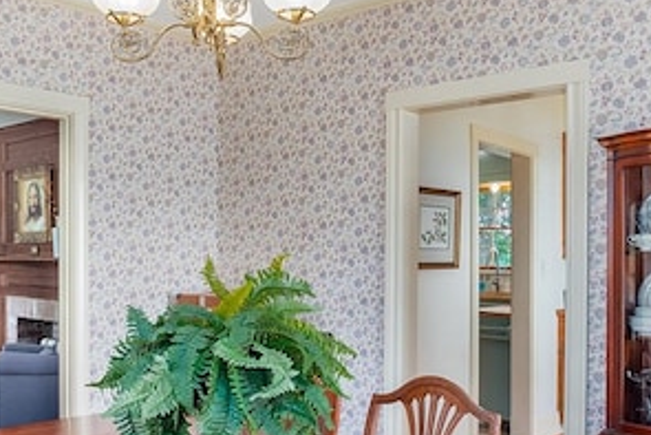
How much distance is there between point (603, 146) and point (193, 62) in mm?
2561

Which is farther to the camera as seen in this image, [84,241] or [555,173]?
[555,173]

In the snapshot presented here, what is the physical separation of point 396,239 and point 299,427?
2172 mm

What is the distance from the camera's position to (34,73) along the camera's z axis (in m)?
3.78

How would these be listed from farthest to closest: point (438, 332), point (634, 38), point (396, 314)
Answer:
1. point (438, 332)
2. point (396, 314)
3. point (634, 38)

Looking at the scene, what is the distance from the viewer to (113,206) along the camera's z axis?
13.6 feet

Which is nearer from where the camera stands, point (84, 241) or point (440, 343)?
point (84, 241)

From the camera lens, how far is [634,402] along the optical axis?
2.79m

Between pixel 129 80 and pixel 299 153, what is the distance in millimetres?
1054

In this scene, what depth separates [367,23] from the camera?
4.01 meters

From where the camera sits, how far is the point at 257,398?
1701 millimetres

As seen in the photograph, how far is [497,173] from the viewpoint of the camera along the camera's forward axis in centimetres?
737

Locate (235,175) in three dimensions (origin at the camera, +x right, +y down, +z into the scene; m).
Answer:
(-0.57, -0.26, 4.65)

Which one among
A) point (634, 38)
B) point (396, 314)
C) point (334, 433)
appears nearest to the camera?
point (334, 433)

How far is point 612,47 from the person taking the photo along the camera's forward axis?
3.20m

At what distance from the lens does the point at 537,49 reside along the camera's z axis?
341 cm

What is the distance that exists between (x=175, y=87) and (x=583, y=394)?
2810 millimetres

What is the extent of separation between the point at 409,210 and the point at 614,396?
4.67 ft

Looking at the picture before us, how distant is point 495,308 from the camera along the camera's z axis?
6.21 metres

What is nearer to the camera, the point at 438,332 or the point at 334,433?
the point at 334,433

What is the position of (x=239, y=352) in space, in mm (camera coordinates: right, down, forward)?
(-201, 311, 1711)

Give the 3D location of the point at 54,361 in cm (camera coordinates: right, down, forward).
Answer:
(-168, 89, 450)

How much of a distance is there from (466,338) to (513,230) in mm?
904
